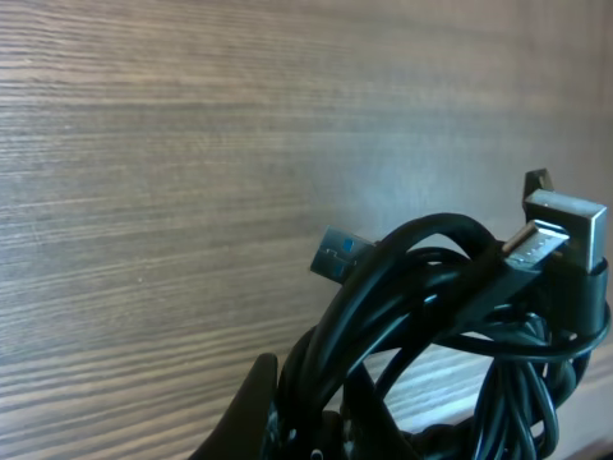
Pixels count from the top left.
For pixel (138, 162) versus pixel (605, 138), the deeper object is pixel (605, 138).
The camera is separated from pixel (368, 422) by 6.4 cm.
The distance from pixel (138, 162) to pixel (12, 28) is 7.7 cm.
Looking through the camera, pixel (12, 28) is about 18.4 cm away.
